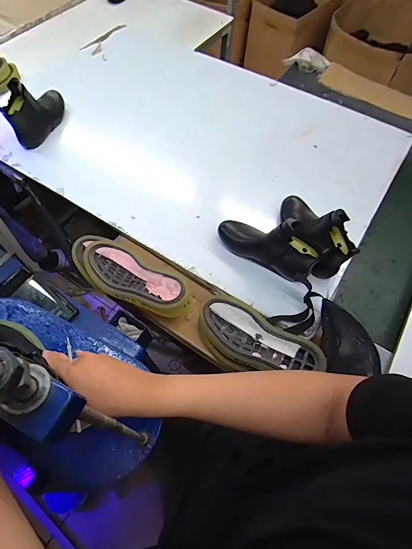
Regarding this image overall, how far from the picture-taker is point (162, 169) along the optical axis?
0.968 metres

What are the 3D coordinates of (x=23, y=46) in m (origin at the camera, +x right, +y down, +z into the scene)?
(-0.671, -0.836, 1.218)

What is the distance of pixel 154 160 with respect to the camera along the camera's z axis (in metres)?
0.987

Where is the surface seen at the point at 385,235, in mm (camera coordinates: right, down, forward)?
(522, -111, 951)

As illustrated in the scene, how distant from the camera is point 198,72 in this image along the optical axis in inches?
47.23

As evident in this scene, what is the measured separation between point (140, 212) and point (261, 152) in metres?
0.481

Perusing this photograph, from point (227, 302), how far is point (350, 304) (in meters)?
0.342

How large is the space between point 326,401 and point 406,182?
0.894 m

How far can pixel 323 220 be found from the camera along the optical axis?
702mm

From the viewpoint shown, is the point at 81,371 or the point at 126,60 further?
the point at 126,60

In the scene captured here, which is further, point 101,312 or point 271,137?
point 101,312

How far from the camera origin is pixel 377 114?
3.563 feet

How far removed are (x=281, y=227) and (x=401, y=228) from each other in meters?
0.532

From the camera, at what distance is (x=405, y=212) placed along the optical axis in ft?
3.268

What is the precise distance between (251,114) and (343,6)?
5.119 feet

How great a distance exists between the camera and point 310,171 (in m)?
1.026

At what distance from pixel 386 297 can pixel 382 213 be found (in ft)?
0.967

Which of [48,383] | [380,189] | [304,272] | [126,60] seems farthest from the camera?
[126,60]

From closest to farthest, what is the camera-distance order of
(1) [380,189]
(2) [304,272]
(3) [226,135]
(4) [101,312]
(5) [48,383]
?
(5) [48,383] < (2) [304,272] < (1) [380,189] < (3) [226,135] < (4) [101,312]

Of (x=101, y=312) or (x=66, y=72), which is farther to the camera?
(x=101, y=312)

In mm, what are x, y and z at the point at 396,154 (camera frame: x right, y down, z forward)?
(583, -365, 1002)

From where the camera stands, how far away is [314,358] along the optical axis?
62.4 cm

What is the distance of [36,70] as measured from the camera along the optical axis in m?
1.177
